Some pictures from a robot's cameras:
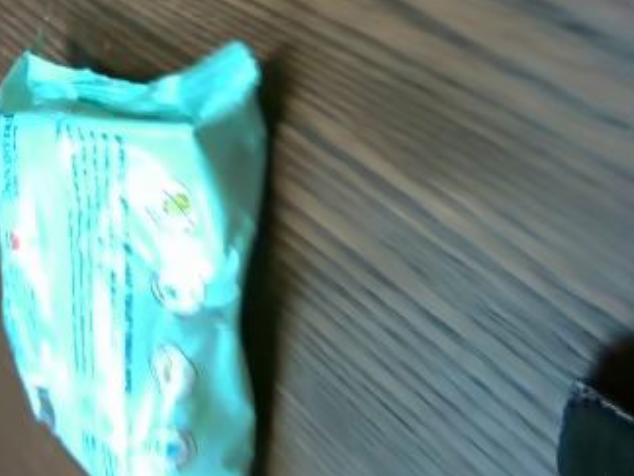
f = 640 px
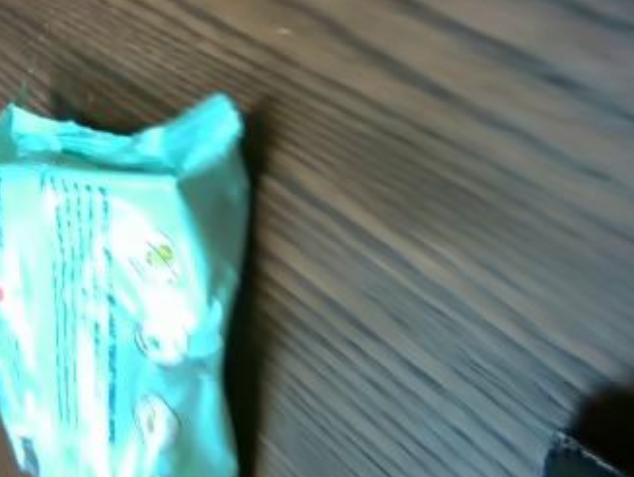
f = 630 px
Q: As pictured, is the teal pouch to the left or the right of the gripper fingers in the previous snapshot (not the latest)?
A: Left
